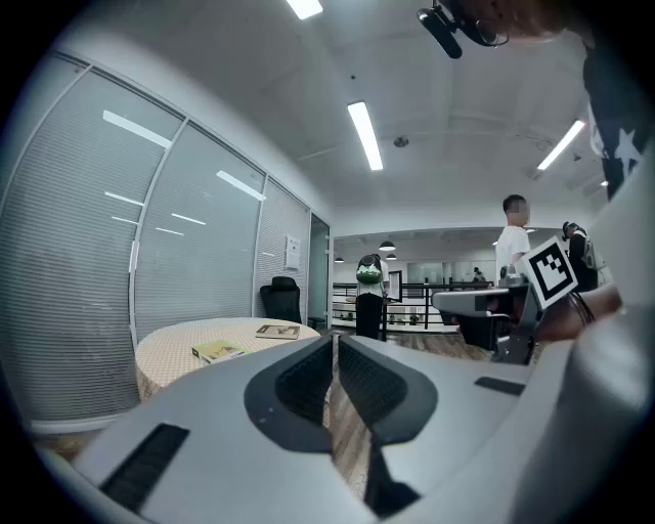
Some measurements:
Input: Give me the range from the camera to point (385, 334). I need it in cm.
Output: 268.5cm
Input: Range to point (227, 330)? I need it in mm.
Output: 830mm
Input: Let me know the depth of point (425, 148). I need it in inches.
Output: 80.7in
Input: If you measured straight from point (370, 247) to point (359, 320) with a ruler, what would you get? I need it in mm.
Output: 3254mm
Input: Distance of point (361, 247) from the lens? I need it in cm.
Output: 494.9cm
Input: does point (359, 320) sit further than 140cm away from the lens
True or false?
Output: True
